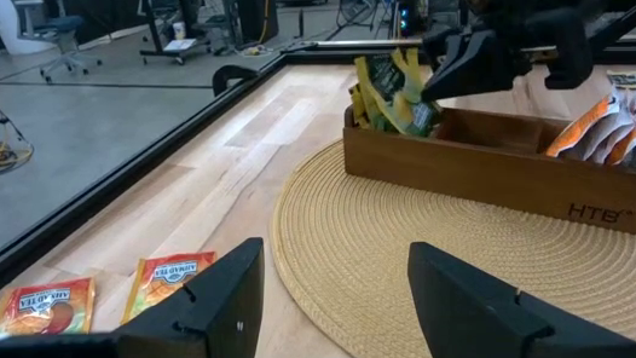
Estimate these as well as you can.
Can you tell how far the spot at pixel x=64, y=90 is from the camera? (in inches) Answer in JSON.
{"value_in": 144.8}
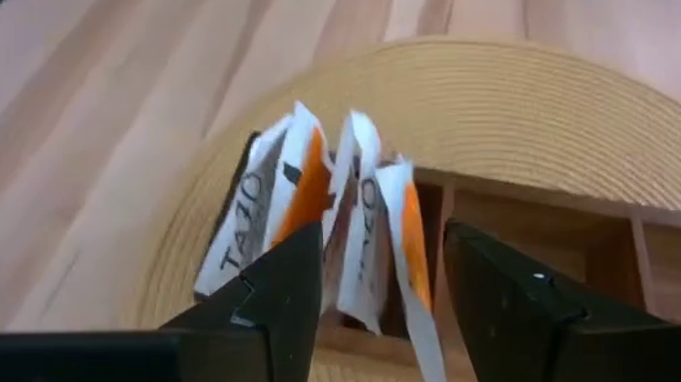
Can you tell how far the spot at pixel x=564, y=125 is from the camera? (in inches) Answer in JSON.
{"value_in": 10.0}
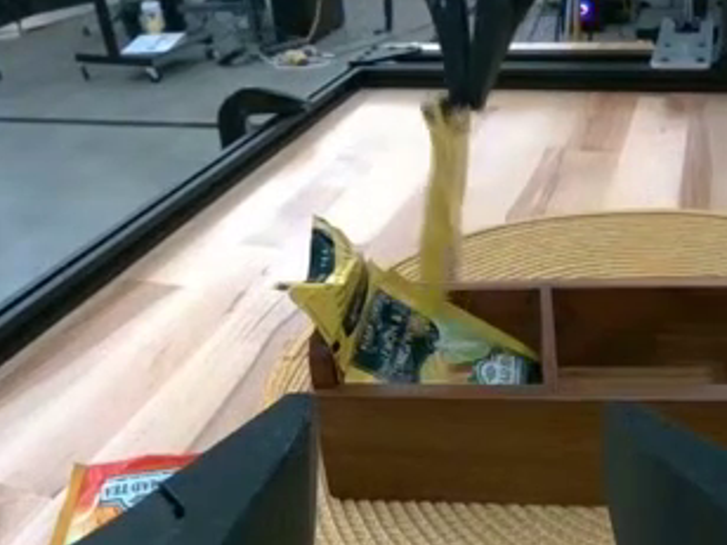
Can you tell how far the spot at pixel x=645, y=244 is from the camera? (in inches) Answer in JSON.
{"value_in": 16.4}
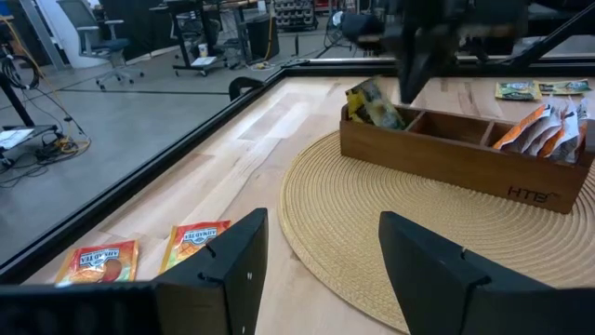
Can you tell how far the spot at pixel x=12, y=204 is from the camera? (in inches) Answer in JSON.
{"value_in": 77.1}
